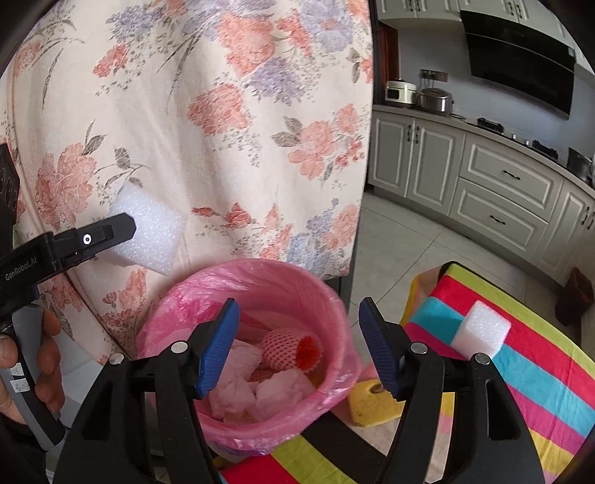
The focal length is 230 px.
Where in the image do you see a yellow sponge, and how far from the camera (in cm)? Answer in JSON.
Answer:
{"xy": [372, 406], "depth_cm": 18.9}

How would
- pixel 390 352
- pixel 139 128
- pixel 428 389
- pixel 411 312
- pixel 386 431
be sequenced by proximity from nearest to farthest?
1. pixel 428 389
2. pixel 390 352
3. pixel 386 431
4. pixel 139 128
5. pixel 411 312

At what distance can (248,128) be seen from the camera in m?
0.28

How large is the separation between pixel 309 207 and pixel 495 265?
58.77 inches

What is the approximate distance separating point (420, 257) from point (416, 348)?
1397 millimetres

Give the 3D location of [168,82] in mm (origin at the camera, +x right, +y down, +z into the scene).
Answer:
(-161, -201, 195)

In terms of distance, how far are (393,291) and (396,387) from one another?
1151mm

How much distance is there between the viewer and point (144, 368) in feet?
0.21

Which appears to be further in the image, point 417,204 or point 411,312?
point 417,204

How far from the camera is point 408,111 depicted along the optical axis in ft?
4.18

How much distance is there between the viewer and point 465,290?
0.32m

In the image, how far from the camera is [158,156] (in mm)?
243

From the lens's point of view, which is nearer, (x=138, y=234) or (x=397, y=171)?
(x=138, y=234)

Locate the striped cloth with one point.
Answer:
(539, 372)

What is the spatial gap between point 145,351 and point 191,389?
0.689 feet

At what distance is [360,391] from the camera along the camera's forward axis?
8.06 inches

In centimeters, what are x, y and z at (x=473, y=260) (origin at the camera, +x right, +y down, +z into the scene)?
(116.0, 9.3, 119.7)

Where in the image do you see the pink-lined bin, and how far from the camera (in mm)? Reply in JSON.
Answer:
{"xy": [335, 298], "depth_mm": 254}

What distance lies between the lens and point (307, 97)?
322mm

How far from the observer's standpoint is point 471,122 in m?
1.20
